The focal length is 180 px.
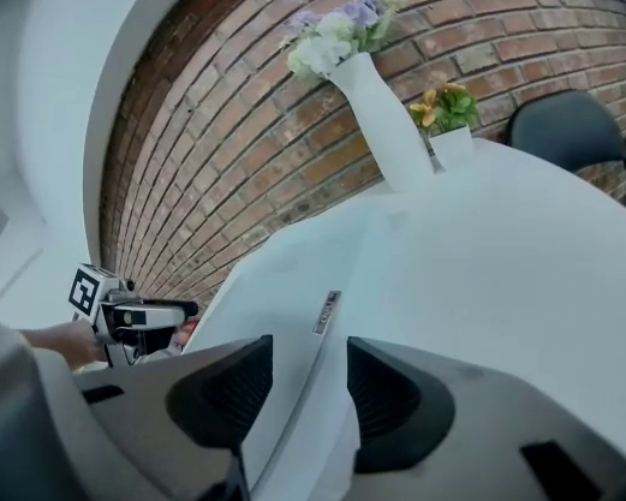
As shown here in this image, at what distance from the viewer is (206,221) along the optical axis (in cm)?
58.4

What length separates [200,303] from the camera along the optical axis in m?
1.01

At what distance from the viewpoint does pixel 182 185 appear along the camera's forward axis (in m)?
0.51

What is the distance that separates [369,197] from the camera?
0.38 m

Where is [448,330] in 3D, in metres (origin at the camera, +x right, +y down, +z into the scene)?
(0.112, 0.066, 0.122)

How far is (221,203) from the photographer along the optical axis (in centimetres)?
52.6

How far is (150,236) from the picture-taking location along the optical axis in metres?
0.70

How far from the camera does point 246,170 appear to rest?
44.6 cm

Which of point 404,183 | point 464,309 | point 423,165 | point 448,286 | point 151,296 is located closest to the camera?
point 464,309

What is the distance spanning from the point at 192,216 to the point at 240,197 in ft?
0.79

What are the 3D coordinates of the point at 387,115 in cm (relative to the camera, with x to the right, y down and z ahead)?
(12.0, -21.6, 24.2)

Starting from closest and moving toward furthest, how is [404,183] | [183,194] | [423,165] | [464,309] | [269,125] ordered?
[464,309]
[423,165]
[404,183]
[269,125]
[183,194]

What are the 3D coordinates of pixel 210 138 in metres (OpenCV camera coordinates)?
(-0.271, -0.299, 0.402)

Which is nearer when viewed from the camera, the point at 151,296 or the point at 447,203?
the point at 447,203

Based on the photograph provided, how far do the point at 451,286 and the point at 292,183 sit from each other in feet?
1.35

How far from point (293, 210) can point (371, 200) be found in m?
0.22

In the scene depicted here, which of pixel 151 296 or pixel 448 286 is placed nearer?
pixel 448 286

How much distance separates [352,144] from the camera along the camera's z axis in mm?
368

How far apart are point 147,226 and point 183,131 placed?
0.54 metres

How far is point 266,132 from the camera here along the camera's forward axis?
0.38 metres

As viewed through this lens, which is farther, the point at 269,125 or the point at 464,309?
the point at 269,125

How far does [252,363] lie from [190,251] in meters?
0.81

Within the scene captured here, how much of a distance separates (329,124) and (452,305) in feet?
1.30
